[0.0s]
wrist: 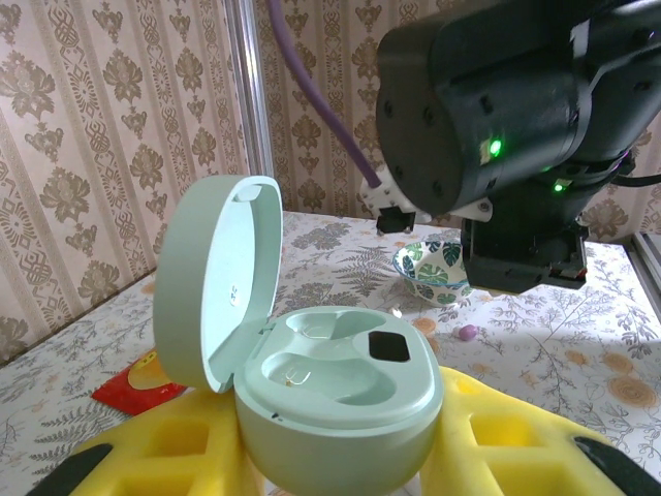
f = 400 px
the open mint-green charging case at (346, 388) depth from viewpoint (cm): 7.1
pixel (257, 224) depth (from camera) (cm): 10.1
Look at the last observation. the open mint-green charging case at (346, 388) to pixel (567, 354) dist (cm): 44.8
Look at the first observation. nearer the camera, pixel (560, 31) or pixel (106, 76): pixel (560, 31)
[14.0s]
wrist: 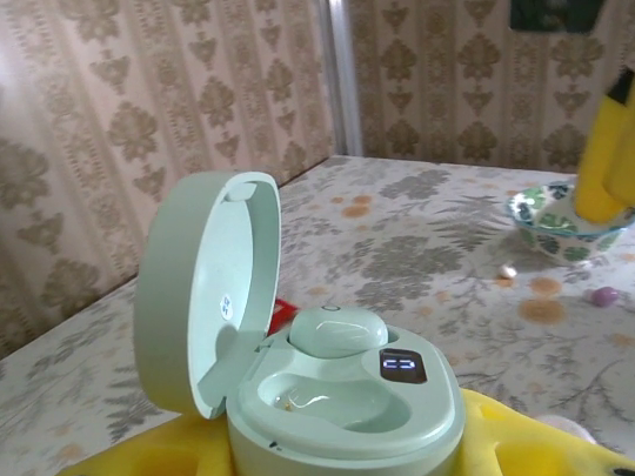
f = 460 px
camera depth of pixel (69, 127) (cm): 50.8
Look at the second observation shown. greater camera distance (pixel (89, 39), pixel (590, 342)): pixel (89, 39)
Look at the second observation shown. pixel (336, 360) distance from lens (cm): 8.8
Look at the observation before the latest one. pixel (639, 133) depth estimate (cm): 17.3
